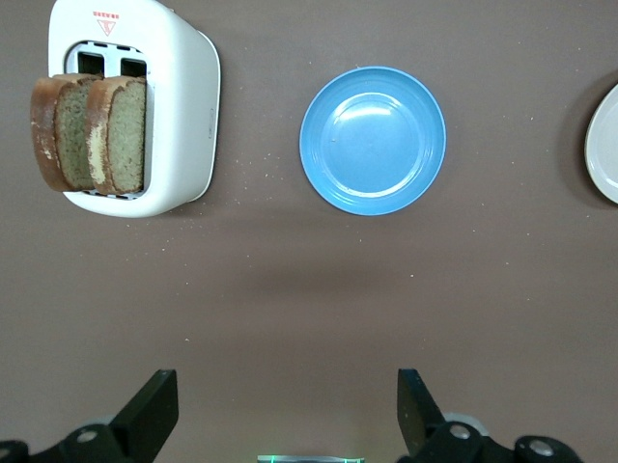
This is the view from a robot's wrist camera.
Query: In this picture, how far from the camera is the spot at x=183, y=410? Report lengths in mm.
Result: Maybe 655 millimeters.
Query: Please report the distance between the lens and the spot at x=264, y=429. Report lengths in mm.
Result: Estimated at 663 millimeters.
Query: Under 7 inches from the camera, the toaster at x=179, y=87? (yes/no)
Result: No.
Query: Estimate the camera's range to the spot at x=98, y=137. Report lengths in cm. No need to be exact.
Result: It's roughly 31 centimeters from the lens.
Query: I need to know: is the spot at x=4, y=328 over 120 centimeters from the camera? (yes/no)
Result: No.
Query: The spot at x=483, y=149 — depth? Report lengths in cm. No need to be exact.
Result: Its depth is about 53 centimeters.
